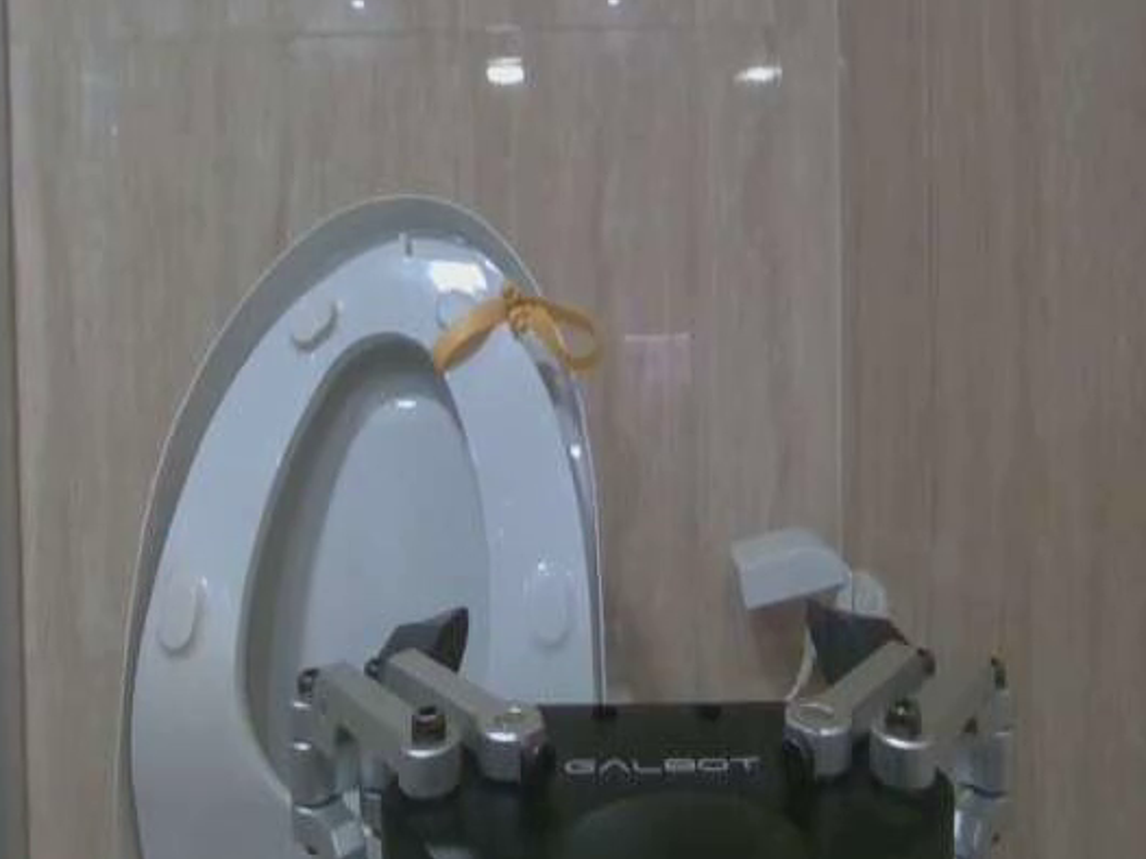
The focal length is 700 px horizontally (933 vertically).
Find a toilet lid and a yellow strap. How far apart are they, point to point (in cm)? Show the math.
Toilet lid: pixel (349, 489), depth: about 64.2 cm
Yellow strap: pixel (523, 312), depth: about 61.4 cm
Difference across the image: about 20.2 cm
Depth difference = 64.2 - 61.4 = 2.8 cm
Straight-line distance = sqrt(difference across the image^2 + depth difference^2) = sqrt(20.2^2 + 2.8^2) = 20.4 cm
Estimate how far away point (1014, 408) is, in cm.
50.0
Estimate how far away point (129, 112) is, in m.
0.91
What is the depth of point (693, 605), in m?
0.90
